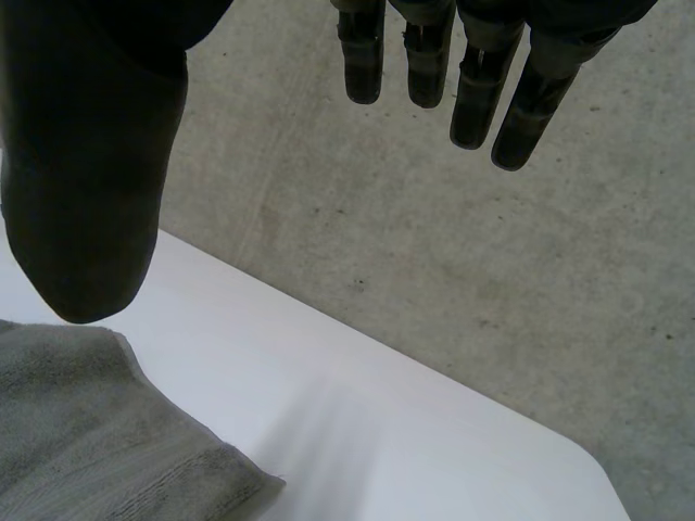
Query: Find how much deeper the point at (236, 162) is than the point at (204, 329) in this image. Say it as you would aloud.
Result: Fifteen centimetres
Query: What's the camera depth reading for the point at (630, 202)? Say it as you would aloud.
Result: Fifty-eight centimetres
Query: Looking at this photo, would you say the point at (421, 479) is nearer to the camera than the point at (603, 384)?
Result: Yes
